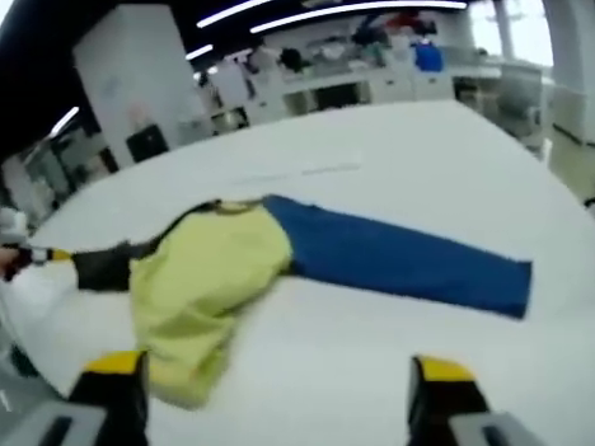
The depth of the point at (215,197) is 60.6 cm.
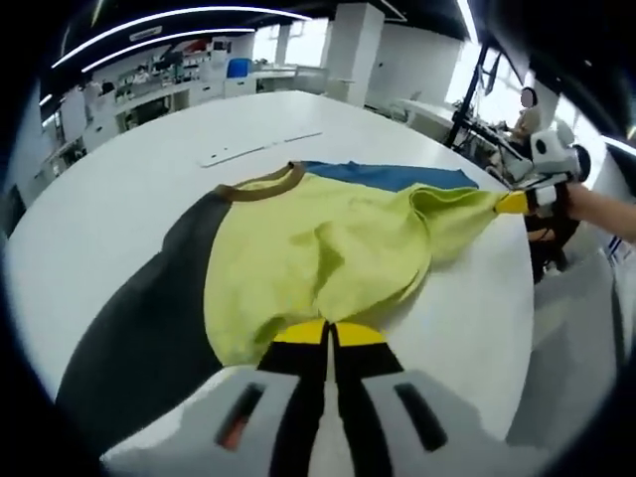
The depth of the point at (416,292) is 19.8 cm.
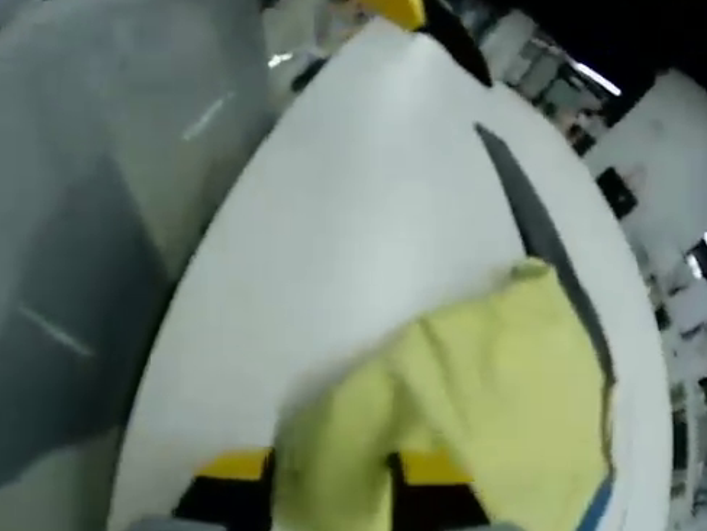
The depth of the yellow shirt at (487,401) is 15.7 cm.
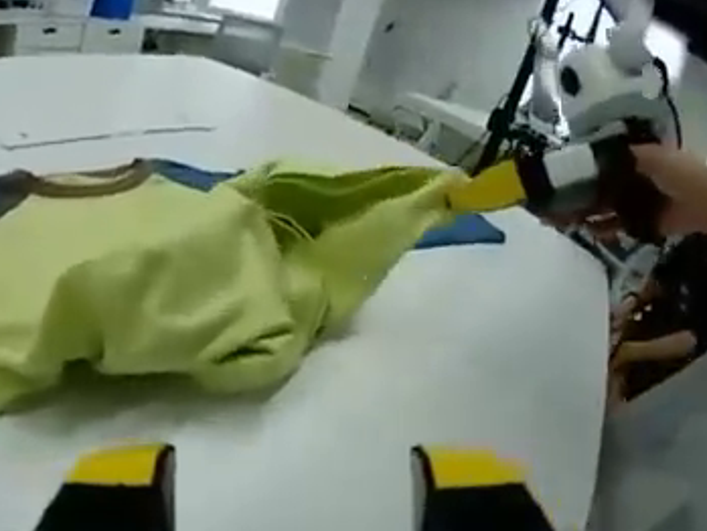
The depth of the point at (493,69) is 443.7 cm.
